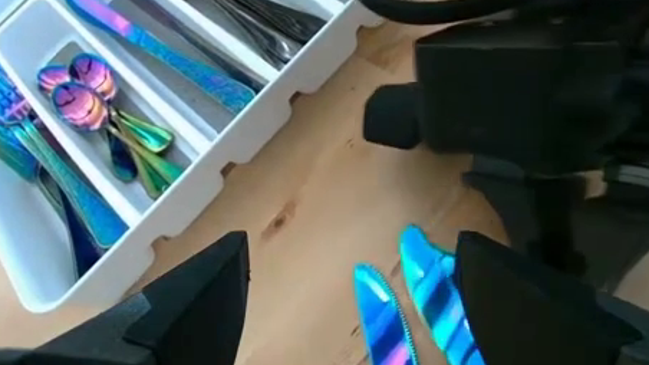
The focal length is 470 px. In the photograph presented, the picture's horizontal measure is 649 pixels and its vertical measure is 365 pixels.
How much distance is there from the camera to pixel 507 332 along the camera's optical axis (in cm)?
8.4

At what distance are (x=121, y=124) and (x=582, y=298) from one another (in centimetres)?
30.4

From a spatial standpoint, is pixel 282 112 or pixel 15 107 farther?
pixel 15 107

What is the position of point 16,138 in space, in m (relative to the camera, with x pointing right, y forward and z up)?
(-0.224, 0.329, 0.032)

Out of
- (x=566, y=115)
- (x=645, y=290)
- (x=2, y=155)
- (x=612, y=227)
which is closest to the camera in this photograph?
(x=566, y=115)

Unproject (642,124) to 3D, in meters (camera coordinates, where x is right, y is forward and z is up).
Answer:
(0.098, 0.144, 0.018)

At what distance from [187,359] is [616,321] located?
61 millimetres

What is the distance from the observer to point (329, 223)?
0.826 ft

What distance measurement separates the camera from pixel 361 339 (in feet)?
0.728

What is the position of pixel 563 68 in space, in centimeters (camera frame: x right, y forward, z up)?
(5.3, 10.4, 2.5)

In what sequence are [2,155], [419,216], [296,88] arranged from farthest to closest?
[2,155]
[296,88]
[419,216]

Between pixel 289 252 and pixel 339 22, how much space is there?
0.130 m

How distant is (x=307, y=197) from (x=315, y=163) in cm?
2.2

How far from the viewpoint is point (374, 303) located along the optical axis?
0.739 feet

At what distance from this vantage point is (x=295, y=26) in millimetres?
306

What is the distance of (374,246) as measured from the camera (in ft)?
0.784

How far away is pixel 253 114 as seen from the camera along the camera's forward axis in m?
0.250

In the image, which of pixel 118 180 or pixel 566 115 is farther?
pixel 118 180

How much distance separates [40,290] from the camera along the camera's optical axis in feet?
0.776

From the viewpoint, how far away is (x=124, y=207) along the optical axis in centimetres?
27.0

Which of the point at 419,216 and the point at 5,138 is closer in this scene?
the point at 419,216

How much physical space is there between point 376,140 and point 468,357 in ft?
0.337

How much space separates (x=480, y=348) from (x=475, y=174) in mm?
102
